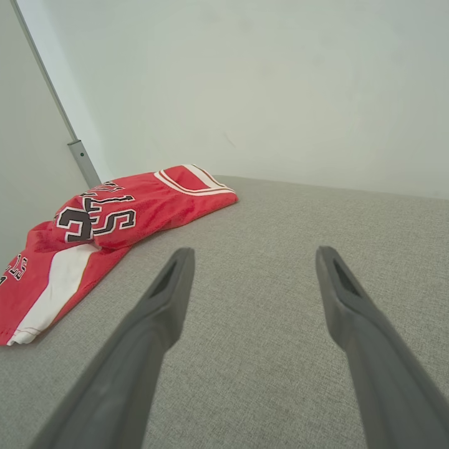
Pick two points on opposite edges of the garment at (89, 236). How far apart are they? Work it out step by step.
Actual size ≈ 9.4 cm
Opposite edges: (66, 203), (111, 268)
Size in the image = √((111 − 66)² + (268 − 203)²) = 79 px
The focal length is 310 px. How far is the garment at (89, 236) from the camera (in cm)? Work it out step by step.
Depth = focal length × actual size / size in the image = 310 × 9.4 / 79 = 36.9 cm
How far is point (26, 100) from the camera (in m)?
0.849
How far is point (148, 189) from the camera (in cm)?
41.6
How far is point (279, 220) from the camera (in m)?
0.372
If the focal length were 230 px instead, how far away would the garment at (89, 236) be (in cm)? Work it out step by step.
Depth = focal length × actual size / size in the image = 230 × 9.4 / 79 = 27.4 cm
